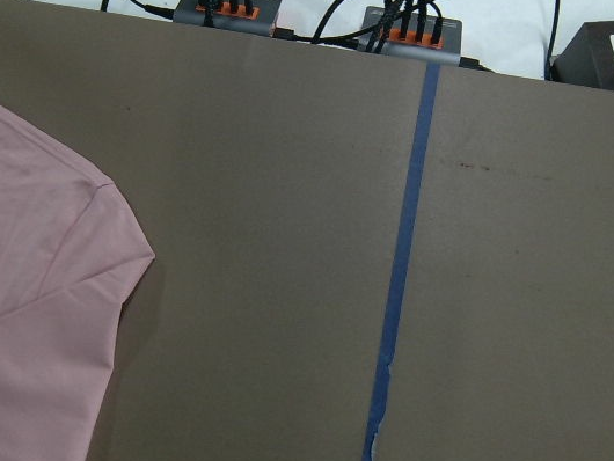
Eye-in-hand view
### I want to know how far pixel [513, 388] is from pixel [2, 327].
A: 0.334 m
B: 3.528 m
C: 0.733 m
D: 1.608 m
A

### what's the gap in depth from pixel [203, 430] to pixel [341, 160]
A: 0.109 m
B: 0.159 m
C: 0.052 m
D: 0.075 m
C

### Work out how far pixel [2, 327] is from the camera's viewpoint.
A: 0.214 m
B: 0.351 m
B

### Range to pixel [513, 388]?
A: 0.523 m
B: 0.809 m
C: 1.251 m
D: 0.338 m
D

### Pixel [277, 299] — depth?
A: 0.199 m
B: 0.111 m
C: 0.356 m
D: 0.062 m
C

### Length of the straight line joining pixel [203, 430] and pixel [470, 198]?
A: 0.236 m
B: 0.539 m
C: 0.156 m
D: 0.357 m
A

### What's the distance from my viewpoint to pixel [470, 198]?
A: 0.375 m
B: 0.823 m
A

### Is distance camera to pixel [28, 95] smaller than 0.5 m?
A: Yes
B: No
A

